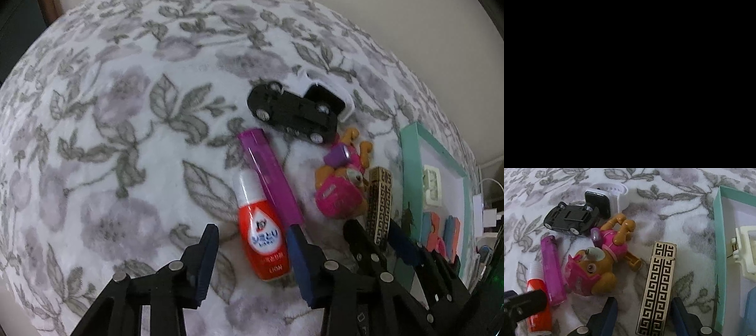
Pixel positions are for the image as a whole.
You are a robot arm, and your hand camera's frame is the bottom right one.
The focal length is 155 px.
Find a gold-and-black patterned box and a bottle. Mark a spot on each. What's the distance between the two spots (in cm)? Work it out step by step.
Gold-and-black patterned box: at (657, 284), depth ≈ 11.8 cm
Bottle: at (536, 284), depth ≈ 12.2 cm
Gap in the image plane ≈ 11.3 cm
Depth gap = 12.2 − 11.8 = 0.4 cm
Straight-line distance = √(gap in the image plane² + depth gap²) = √(11.3² + 0.4²) = 11.3 cm
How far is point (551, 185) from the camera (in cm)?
22.3
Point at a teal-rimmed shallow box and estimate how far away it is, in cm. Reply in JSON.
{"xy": [719, 246], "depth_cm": 12.9}
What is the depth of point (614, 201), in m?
0.15
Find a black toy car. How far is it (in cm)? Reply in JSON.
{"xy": [571, 221], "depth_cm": 14.3}
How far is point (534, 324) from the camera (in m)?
0.10
